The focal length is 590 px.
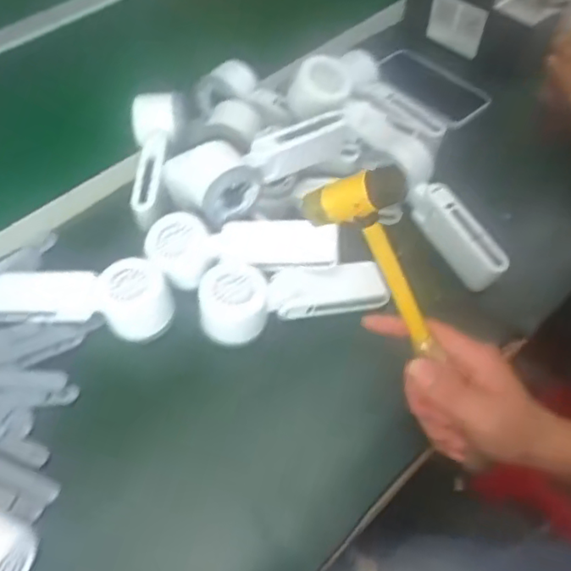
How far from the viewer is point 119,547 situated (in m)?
0.44

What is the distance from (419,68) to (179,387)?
1.679ft

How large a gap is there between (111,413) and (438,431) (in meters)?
0.26

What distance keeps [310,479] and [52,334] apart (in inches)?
10.02

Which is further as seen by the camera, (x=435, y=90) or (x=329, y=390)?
(x=435, y=90)

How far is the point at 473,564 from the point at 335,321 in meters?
0.24

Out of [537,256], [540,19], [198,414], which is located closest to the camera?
[198,414]

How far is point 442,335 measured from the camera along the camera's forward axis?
0.42m

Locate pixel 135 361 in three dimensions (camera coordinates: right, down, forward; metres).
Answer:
(-0.130, 0.065, 0.510)

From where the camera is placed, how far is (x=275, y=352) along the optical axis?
1.714 feet

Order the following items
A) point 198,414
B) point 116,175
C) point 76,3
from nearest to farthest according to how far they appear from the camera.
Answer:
point 198,414 < point 116,175 < point 76,3

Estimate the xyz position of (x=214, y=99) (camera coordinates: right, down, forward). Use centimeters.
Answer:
(-8.0, -21.0, 66.9)

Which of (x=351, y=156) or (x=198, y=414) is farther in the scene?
(x=351, y=156)

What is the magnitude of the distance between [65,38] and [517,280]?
78.2 cm

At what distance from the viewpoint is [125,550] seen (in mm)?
438

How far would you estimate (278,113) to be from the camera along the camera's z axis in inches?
25.68

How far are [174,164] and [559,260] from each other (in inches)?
15.21

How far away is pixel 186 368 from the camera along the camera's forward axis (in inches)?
20.28

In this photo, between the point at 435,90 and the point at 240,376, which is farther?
the point at 435,90

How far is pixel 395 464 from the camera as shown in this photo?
0.48m

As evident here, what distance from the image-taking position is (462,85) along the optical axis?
74.1cm

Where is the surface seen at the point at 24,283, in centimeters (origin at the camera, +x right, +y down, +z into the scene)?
(-23.2, -0.2, 52.6)

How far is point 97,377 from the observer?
1.633 ft
